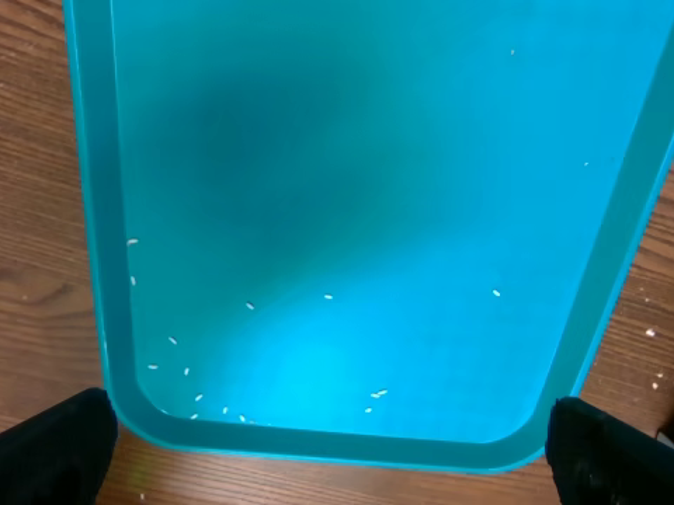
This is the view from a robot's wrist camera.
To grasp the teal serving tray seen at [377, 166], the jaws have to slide right.
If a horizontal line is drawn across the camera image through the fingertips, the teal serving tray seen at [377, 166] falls above it.
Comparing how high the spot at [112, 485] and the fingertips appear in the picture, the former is lower.
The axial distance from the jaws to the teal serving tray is 6.8 inches.
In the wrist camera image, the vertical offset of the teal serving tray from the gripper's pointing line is 0.2 inches up.
